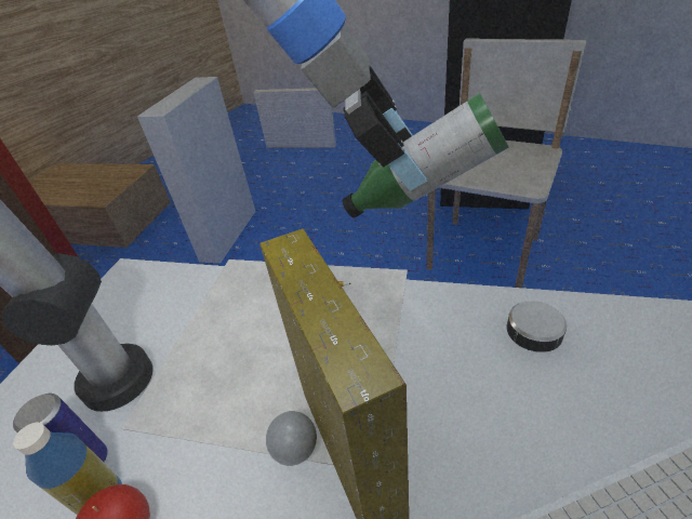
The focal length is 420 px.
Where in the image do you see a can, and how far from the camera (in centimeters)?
(536, 325), 65.4 centimeters

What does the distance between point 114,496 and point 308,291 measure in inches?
13.90

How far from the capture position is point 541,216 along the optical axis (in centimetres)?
189.1

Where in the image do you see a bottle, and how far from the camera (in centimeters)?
(434, 158), 47.0 centimeters

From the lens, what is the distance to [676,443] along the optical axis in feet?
1.749

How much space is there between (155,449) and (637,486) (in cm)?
61.9

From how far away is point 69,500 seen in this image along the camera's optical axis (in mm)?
496

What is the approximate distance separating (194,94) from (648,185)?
2.301m

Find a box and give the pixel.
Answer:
(346,377)

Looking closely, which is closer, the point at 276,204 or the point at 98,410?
the point at 98,410

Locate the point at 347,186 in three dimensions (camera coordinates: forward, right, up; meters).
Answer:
(2.539, 0.010, 0.440)

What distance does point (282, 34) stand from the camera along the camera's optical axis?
1.247ft

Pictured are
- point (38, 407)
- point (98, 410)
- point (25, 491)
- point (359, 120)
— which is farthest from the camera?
point (98, 410)

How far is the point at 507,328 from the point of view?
27.02 inches

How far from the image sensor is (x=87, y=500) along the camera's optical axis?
0.509 m

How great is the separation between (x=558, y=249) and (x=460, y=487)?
5.408 ft

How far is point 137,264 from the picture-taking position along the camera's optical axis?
3.098ft

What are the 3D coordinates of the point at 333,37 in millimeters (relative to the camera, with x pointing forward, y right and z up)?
(385, -11, 203)

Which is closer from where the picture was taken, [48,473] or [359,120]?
[359,120]

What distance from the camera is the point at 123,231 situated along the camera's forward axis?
2.246 meters
